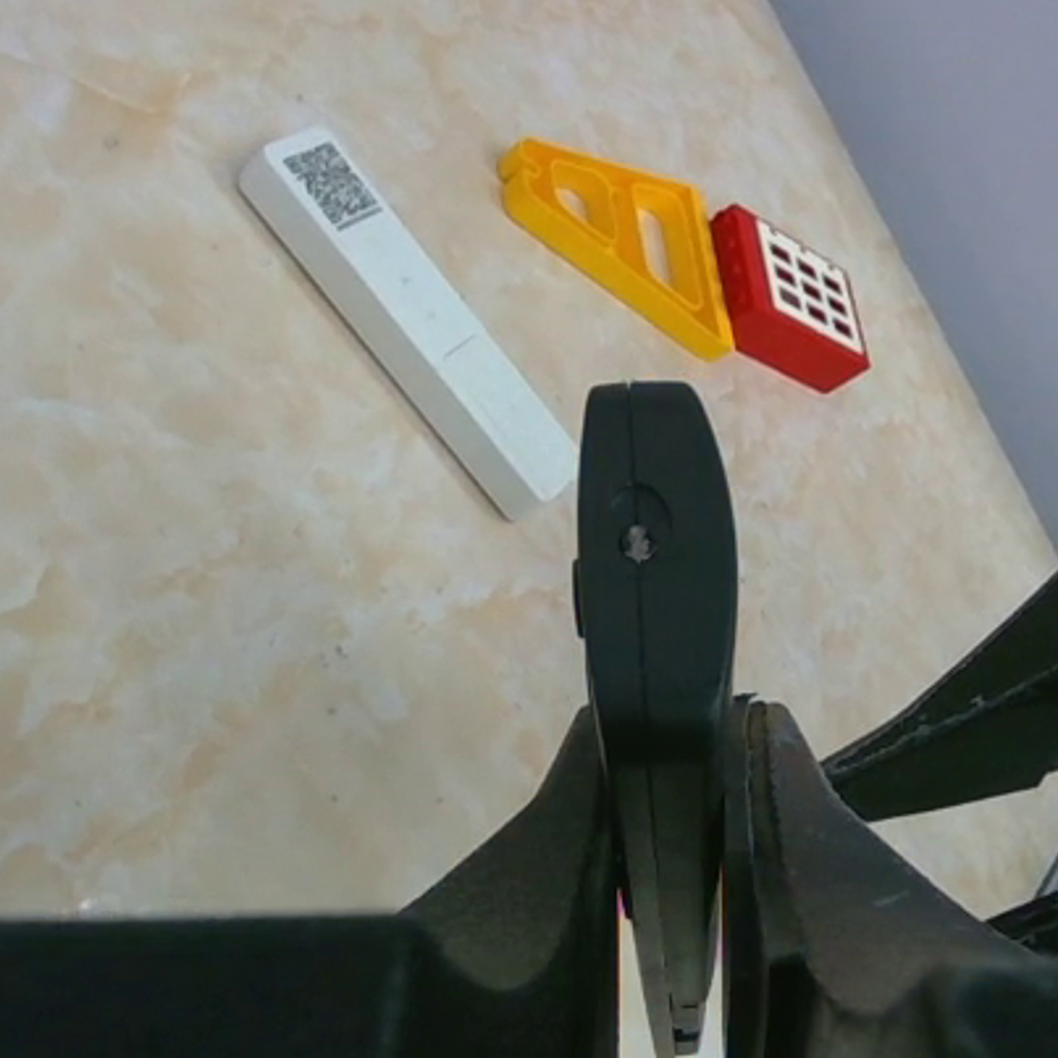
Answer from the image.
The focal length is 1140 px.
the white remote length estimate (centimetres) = 14.8
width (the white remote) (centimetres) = 3.8
